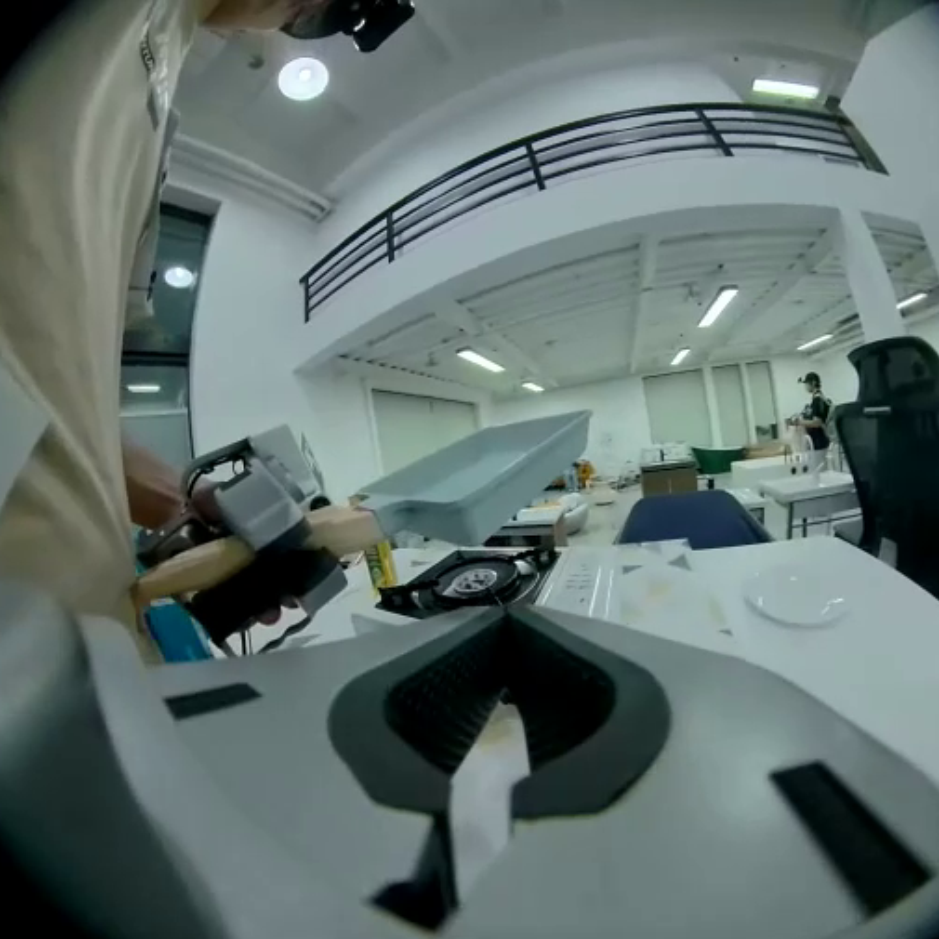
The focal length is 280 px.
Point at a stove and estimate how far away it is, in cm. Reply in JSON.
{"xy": [473, 577], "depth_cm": 39.9}
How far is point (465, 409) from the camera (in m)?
6.080
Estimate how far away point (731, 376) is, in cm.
496.5
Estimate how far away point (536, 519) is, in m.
1.987
